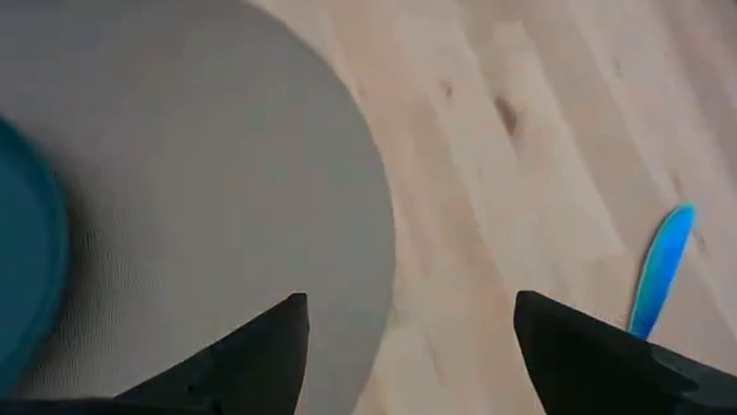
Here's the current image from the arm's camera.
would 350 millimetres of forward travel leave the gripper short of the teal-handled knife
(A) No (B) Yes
A
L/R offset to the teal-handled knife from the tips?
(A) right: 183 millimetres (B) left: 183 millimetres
A
